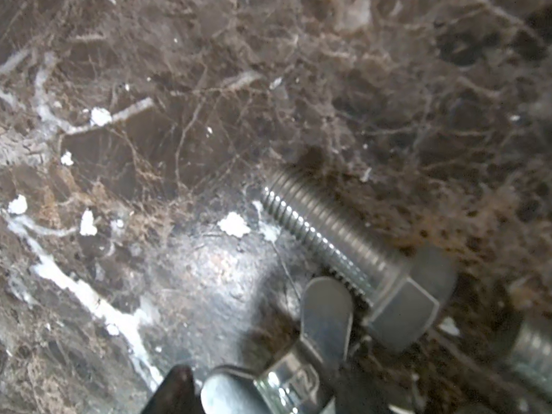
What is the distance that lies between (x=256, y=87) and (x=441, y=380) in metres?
0.095

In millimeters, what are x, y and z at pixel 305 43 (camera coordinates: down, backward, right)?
(-44, -100, 8)

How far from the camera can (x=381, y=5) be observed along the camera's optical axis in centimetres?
9.2

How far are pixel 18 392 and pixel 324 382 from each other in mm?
152

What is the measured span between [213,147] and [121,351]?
8.6cm

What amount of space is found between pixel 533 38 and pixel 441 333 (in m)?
0.074

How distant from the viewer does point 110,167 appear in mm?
130

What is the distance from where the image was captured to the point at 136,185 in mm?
127

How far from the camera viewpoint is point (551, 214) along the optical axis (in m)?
0.088

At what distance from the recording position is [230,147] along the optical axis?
11.3cm

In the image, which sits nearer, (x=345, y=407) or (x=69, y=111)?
(x=345, y=407)

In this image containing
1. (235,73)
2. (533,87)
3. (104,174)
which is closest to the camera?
(533,87)

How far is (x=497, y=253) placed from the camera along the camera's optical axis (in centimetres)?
9.4

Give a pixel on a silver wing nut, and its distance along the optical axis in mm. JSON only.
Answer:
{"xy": [325, 314], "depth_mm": 106}

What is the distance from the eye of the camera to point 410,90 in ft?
0.306

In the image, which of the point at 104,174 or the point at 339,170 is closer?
the point at 339,170

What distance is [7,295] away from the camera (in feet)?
0.528

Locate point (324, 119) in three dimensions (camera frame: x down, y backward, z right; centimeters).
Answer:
(-2.4, -10.2, 1.4)
